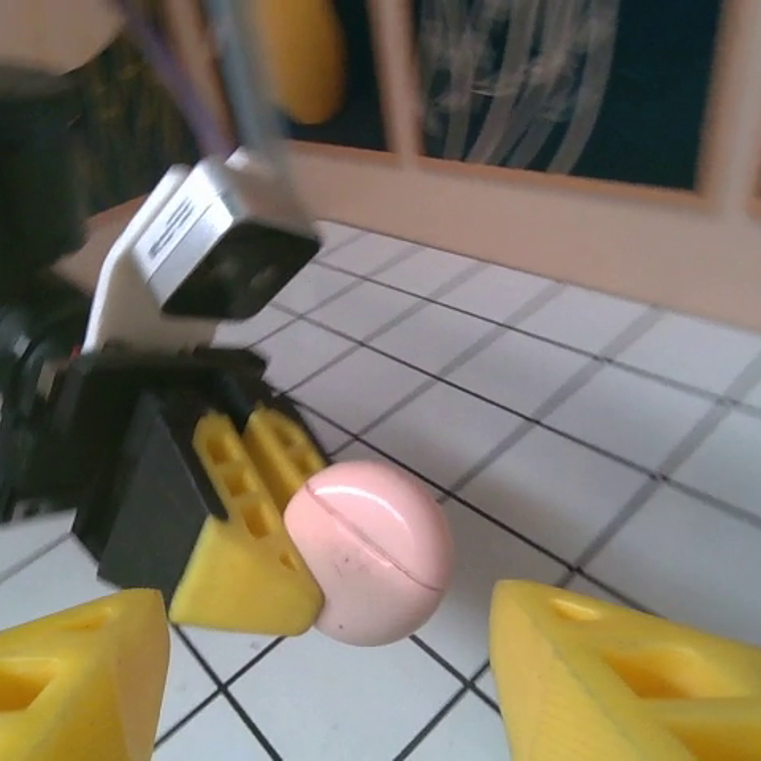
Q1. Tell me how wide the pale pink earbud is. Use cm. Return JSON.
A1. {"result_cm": 3.8}

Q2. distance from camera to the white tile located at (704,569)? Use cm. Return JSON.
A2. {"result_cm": 36.4}

